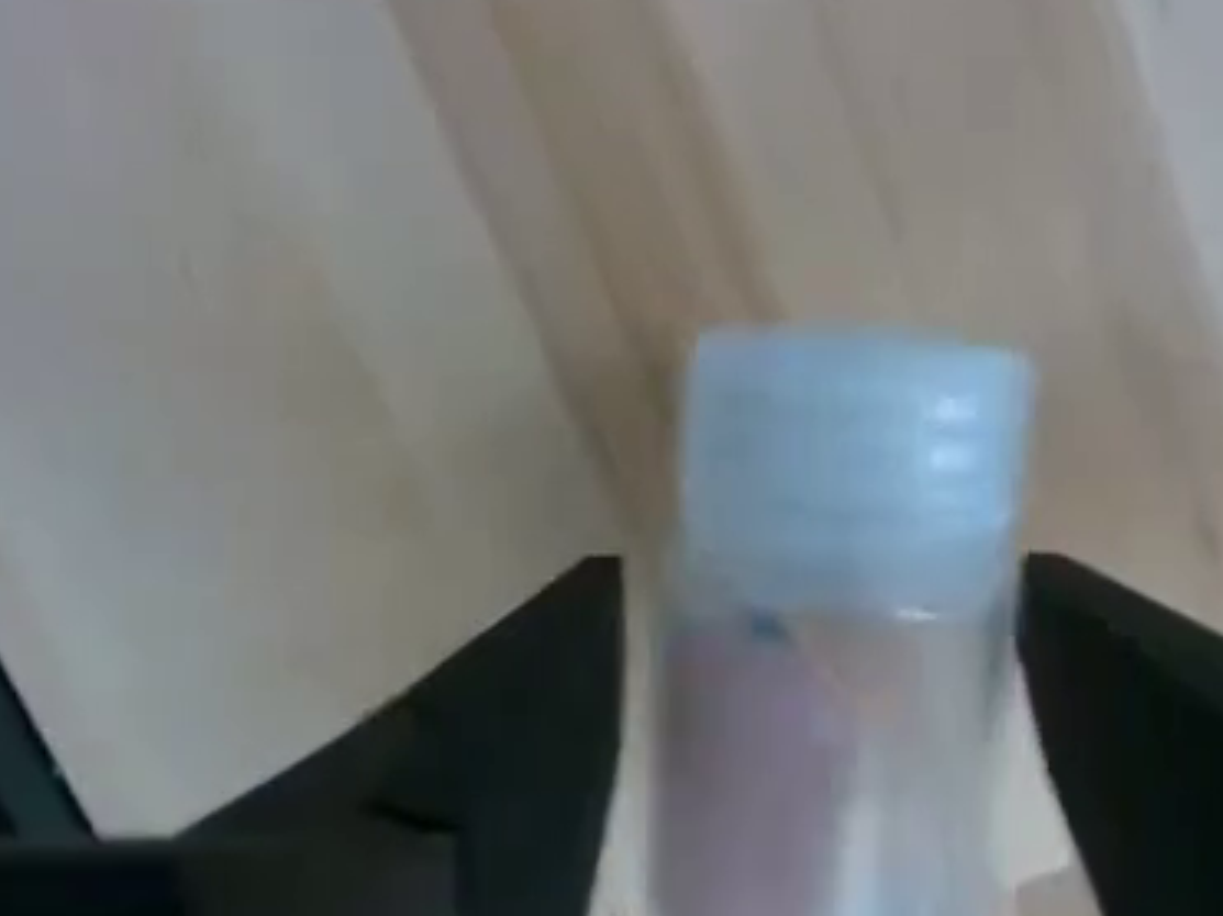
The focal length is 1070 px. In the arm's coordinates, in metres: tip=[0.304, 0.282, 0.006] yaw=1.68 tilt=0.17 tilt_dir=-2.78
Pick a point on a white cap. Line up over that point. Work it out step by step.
White cap: pixel (858, 426)
Where the gripper would land: (847, 610)
Error right in the picture: about 0.000 m
Error up in the picture: about 0.021 m
Picture right, in the arm's axes = (cos(yaw), sin(yaw)) = (cos(1.68), sin(1.68)) = (-0.109, 0.994)
Picture up, in the arm's axes = (-sin(yaw), cos(yaw)) = (-0.994, -0.109)
Move = error right * picture right + error up * picture up = 0.000 * (-0.109, 0.994) + 0.021 * (-0.994, -0.109) = (-0.021, -0.002) m
New position = tip + move = (0.304, 0.282) + (-0.021, -0.002) = (0.283, 0.280) m
Distance to move = sqrt((-0.021)^2 + (-0.002)^2) = 0.021 m
Lined up before the move (within 0.02 m)? 0.021 >= 0.02, so no
